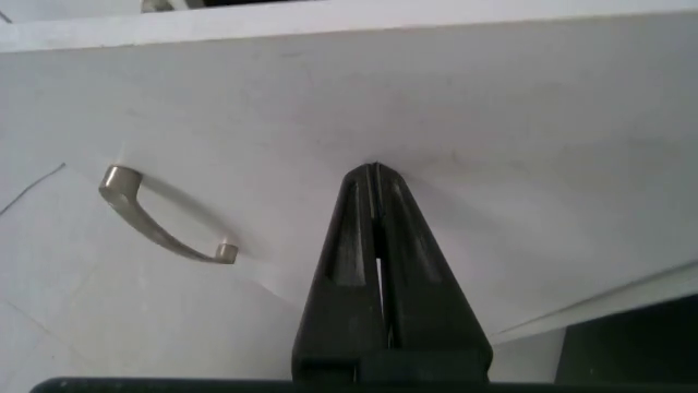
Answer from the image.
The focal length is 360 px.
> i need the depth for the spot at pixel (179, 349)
94.8 centimeters
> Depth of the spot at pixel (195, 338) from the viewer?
95.1 centimeters
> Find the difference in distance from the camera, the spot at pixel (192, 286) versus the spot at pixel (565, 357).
25.8 centimeters
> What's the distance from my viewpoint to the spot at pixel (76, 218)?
116.2 centimeters
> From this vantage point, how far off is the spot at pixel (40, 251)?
114.3 centimeters
